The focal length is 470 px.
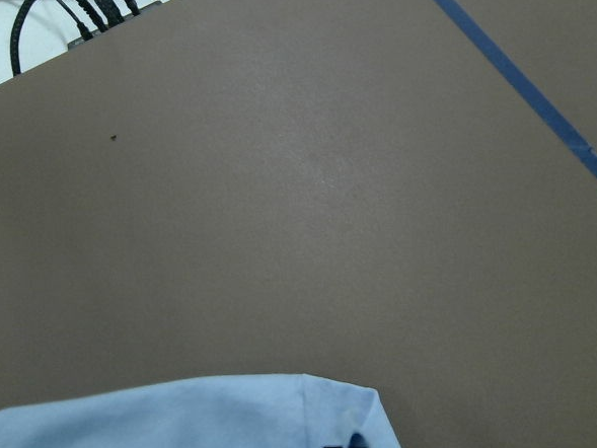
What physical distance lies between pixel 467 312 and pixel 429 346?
0.024m

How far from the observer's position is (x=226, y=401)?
0.700ft

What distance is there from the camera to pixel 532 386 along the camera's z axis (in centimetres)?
20.3

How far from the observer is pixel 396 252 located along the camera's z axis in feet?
0.763

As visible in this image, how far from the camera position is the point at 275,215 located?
0.247 metres

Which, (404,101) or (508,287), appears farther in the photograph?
(404,101)

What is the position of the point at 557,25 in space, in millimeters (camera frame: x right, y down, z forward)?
(153, -117, 273)

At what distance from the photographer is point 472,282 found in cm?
22.3

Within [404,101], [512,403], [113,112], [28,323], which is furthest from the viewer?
[113,112]

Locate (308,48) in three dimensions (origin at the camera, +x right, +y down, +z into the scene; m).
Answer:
(0.006, -0.108, 0.287)

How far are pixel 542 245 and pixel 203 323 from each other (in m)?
0.169

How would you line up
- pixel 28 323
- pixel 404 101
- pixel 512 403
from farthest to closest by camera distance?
pixel 404 101 > pixel 28 323 > pixel 512 403

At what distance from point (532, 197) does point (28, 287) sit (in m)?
0.264

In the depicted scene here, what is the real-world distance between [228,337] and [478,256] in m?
0.127

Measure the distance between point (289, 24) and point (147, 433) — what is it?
244 millimetres

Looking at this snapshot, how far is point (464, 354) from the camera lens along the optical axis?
21.1 cm

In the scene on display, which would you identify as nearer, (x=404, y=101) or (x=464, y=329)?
(x=464, y=329)

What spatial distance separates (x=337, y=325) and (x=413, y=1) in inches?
8.19

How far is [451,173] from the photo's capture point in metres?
0.245

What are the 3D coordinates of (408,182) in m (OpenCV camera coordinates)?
(0.058, -0.022, 0.246)

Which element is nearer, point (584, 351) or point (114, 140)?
point (584, 351)

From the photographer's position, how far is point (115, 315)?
0.236m

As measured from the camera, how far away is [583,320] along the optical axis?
0.211 m
